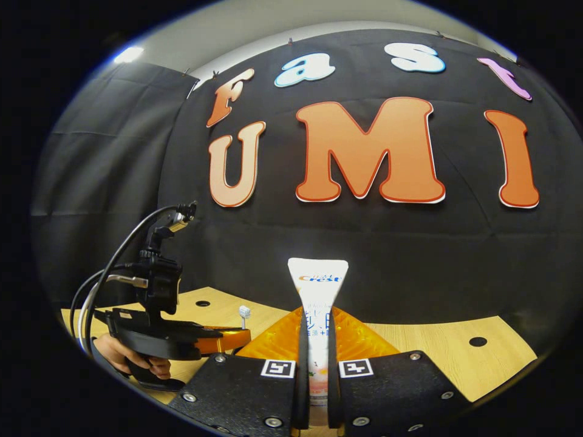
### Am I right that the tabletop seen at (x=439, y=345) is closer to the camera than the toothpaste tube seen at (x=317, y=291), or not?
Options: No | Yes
No

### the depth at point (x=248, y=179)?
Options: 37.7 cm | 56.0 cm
56.0 cm

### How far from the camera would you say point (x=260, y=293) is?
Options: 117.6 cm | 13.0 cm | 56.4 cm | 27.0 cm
56.4 cm

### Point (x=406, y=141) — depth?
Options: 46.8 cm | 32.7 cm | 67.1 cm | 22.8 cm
32.7 cm

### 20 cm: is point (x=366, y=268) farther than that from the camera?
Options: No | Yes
Yes

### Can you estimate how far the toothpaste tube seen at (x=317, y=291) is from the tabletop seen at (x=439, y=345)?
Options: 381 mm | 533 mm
381 mm

